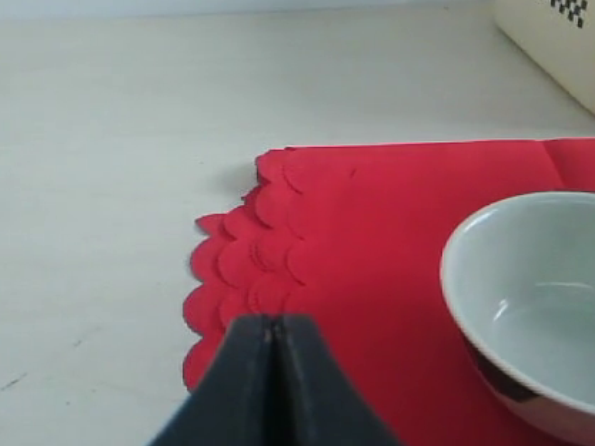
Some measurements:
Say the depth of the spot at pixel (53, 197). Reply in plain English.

Roughly 17.1 in.

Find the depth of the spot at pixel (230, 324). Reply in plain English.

It's 13.8 in away.

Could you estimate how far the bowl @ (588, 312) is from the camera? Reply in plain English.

Approximately 13.6 in.

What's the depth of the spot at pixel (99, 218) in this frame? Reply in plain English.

Looks like 16.5 in.

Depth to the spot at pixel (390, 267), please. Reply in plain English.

Estimated at 14.9 in.

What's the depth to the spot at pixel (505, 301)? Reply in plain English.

It's 13.7 in away.

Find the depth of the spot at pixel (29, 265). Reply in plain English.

It's about 15.2 in away.

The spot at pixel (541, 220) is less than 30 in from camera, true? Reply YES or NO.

YES

